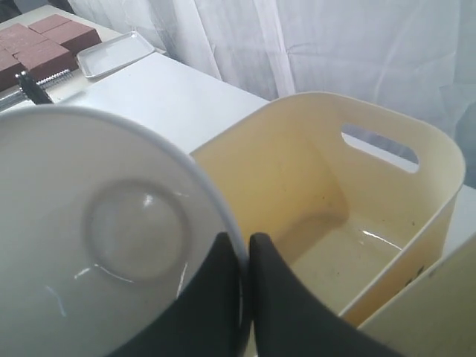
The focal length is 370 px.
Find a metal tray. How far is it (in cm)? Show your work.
Position in the image: (115, 54)
Edge pixels: (80, 69), (146, 40)
Span in pixels = sqrt((146 - 80)^2 + (69 - 40)^2) = 72 px
Physical span ≈ 18.4 cm
Depth = focal length * physical span / span in pixels = 370 * 18.4 / 72 = 94.6 cm
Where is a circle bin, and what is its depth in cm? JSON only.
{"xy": [335, 193], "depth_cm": 37.4}
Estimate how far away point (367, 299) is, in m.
0.19
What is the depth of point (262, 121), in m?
0.32
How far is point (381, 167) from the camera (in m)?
0.31
